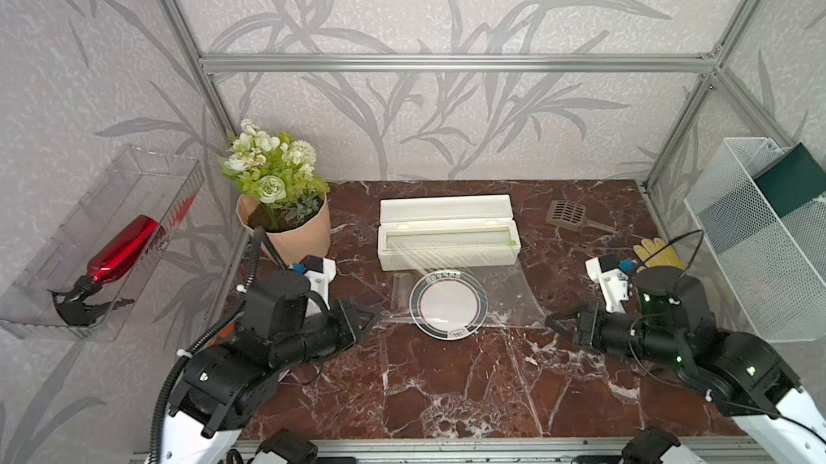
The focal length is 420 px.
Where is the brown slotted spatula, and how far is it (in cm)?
(560, 212), 114.7 cm
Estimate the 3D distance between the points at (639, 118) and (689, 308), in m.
0.793
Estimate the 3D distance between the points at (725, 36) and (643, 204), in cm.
45.8
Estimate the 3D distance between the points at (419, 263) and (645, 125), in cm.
74.2
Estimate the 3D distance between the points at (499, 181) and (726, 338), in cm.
81.5
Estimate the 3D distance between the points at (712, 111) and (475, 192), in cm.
62.0
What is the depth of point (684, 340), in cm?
46.7
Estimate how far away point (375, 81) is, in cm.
102.2
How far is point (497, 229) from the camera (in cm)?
104.9
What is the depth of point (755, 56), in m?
0.877
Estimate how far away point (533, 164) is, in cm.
123.4
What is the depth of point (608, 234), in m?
1.119
